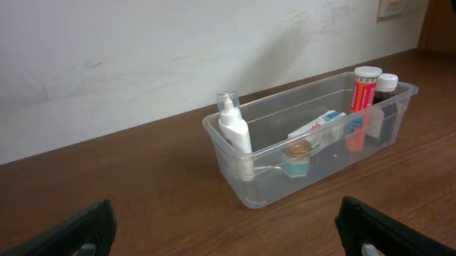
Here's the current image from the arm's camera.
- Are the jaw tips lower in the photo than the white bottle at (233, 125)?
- Yes
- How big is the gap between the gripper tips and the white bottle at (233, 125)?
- 227 millimetres
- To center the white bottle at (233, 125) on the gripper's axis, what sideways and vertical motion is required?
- Right: 7 millimetres, down: 65 millimetres
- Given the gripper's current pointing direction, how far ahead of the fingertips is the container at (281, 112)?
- 314 millimetres
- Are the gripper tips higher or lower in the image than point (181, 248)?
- Higher
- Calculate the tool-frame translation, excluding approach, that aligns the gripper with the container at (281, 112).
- Right: 94 millimetres, down: 85 millimetres
